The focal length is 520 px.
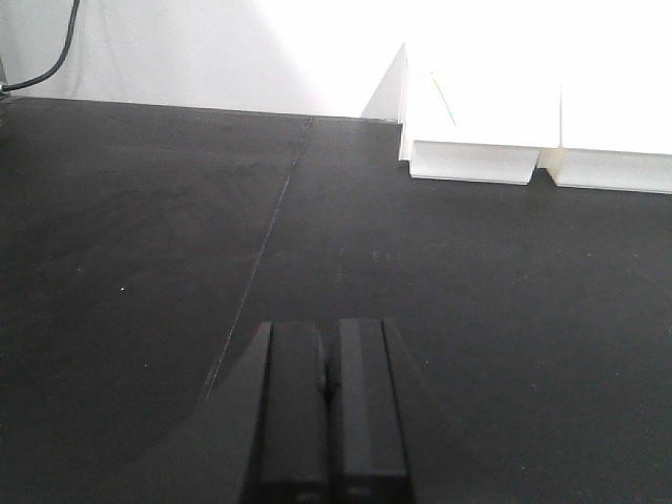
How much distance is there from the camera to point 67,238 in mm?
457

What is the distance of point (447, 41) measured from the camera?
70.9 centimetres

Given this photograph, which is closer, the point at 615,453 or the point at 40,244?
the point at 615,453

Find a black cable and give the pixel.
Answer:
[64, 50]

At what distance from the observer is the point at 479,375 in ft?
1.09

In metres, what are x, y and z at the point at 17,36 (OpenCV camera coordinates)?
(-0.445, -0.280, 0.752)

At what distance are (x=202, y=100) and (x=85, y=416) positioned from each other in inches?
22.47

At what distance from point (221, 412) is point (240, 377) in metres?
0.01

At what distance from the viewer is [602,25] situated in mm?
684

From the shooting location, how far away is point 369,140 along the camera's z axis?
68.4 centimetres

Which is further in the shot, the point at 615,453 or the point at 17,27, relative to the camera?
the point at 17,27

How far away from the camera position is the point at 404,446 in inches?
2.91

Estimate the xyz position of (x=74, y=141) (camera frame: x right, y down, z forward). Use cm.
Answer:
(-31.3, -11.0, 65.0)

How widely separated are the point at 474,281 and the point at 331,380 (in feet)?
1.13

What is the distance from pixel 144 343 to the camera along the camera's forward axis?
348mm

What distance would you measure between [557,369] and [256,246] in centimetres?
25.3

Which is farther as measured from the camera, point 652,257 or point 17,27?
point 17,27

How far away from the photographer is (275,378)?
0.09 meters
